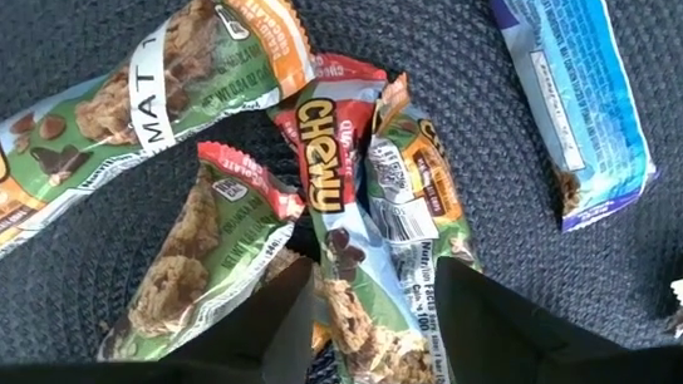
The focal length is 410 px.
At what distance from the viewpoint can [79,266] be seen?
0.14 meters

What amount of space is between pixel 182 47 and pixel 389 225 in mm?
80

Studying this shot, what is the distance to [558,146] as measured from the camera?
147mm

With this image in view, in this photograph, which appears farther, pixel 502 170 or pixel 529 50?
pixel 502 170

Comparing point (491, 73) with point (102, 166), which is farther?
point (491, 73)

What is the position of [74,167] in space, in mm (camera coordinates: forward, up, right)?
(112, 7, -75)

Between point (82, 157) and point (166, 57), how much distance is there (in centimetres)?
3.6

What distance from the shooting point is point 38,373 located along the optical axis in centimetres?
3.4

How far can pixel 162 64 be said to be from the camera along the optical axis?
11.2 cm

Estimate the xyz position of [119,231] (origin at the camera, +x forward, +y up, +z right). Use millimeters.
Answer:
(139, -14, -77)

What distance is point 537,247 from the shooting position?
0.17 m

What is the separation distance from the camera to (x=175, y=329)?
0.12m

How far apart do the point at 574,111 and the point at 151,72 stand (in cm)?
13.2

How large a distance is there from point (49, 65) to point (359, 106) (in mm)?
97

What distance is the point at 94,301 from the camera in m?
0.14

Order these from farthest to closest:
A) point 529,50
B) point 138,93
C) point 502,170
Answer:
point 502,170, point 529,50, point 138,93

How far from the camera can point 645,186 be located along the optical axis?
0.566 feet

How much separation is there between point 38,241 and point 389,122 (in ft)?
0.41

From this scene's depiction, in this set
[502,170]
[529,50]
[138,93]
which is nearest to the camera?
[138,93]

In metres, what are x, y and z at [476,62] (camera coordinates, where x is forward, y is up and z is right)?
(0.148, 0.047, 0.048)

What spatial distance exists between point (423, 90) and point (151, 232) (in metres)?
0.11

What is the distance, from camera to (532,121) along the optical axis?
0.519 feet

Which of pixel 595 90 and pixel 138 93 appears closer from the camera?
pixel 138 93
